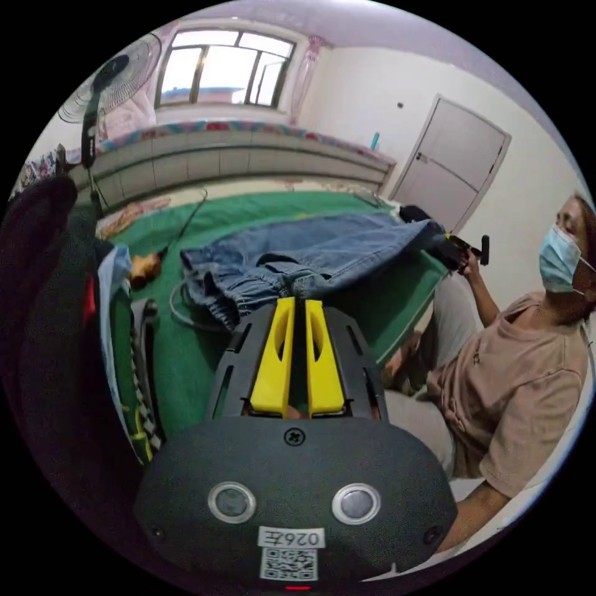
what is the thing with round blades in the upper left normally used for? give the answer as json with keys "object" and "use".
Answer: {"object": "fan", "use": "blowing air to cool people or a room"}
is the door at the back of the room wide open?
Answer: no, it's shut
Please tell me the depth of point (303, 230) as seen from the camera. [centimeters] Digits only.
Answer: 48.8
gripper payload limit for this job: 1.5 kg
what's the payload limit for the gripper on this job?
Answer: 1.5 kg
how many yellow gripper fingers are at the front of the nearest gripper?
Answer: there are two yellow fingers.
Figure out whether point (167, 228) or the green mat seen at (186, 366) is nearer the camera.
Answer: green mat seen at (186, 366)
